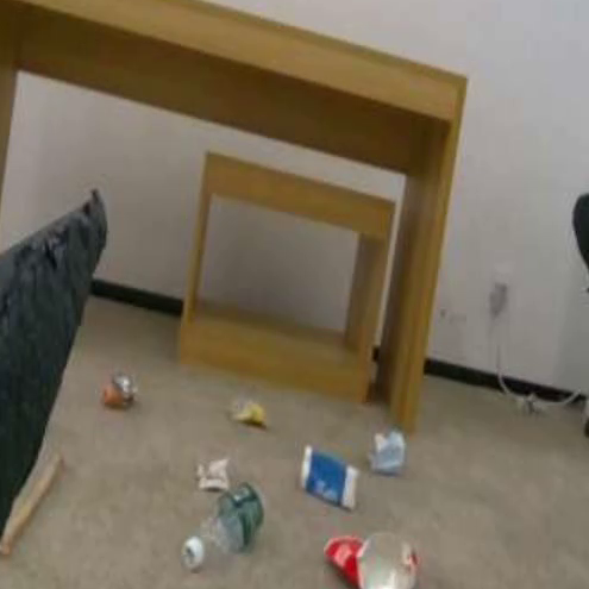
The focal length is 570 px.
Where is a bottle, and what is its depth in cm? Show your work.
Pixel: (230, 532)
Edges: (208, 518), (248, 549)
Size in pixels = √((248 − 208)² + (549 − 518)²) = 51 px
True size ≈ 7.9 cm
Depth = focal length × true size ÷ size in pixels = 570 × 7.9 ÷ 51 = 88.3 cm
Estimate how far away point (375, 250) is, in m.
1.87
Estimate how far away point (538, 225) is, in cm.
234.1
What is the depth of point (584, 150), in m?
2.34
